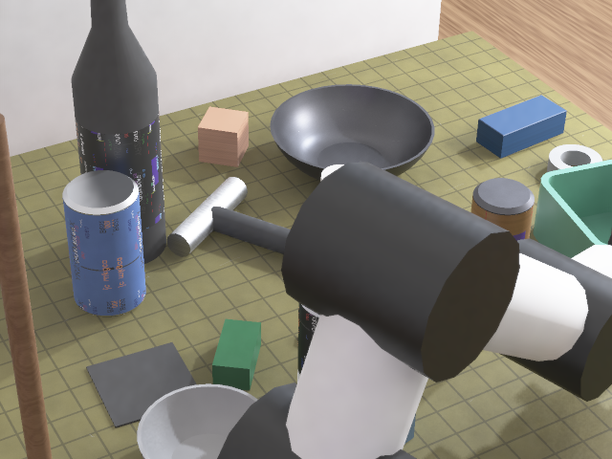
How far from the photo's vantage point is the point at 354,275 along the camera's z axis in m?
0.722

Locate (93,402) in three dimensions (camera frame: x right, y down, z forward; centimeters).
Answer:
(-17.9, 14.6, 111.8)

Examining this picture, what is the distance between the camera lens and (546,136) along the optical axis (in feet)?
4.770

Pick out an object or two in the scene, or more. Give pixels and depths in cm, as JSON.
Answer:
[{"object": "can", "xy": [105, 242], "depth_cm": 115.1}]

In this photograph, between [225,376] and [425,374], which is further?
[225,376]

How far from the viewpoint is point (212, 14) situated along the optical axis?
1555 millimetres

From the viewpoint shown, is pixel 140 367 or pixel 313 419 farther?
pixel 140 367

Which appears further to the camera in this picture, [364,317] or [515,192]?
[515,192]

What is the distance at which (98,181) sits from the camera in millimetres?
1166

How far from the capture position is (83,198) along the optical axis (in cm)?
114.5

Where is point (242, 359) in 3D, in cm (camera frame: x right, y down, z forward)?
(-5.4, 11.0, 112.7)

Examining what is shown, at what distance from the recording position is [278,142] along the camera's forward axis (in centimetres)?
135.8

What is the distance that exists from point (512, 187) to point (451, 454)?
0.780 feet

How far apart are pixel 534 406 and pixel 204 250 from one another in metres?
0.361

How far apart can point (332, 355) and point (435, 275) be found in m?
0.088

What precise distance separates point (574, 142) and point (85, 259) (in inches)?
22.89

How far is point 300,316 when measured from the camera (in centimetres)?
105.5

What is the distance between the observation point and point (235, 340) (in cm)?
114.5
